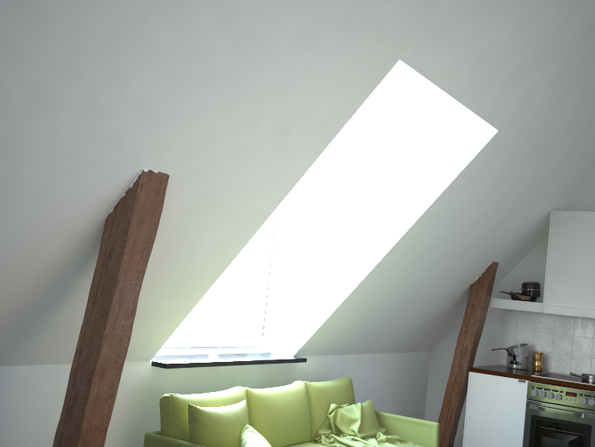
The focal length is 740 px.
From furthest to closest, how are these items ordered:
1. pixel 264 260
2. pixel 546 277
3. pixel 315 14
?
1. pixel 264 260
2. pixel 546 277
3. pixel 315 14

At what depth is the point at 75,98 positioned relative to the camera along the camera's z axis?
8.57ft

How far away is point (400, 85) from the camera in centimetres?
398

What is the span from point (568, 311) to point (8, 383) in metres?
4.59

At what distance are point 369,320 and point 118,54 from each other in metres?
3.65

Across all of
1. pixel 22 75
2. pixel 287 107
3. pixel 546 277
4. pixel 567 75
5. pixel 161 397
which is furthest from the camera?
pixel 546 277

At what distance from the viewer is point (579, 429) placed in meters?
5.80

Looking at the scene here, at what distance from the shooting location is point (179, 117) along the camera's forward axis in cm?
297

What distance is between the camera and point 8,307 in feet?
10.4

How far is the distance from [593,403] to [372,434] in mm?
1958

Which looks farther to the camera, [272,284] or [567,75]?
[272,284]

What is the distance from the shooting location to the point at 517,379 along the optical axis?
6141 millimetres

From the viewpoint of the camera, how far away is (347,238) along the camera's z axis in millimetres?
5249

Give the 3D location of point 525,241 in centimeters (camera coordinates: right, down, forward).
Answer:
(208, 16, 666)

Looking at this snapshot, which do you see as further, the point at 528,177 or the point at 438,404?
the point at 438,404

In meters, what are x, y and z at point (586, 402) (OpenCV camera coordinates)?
(2.31, 1.43, 5.79)

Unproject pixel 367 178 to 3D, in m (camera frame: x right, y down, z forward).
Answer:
(0.50, -0.31, 5.22)

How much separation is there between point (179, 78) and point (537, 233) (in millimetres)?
4759

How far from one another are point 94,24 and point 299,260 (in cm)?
322

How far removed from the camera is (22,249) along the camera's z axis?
2.99m

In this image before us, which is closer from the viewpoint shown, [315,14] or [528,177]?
[315,14]

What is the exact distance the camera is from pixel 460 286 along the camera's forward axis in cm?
649

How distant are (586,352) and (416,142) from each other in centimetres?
291
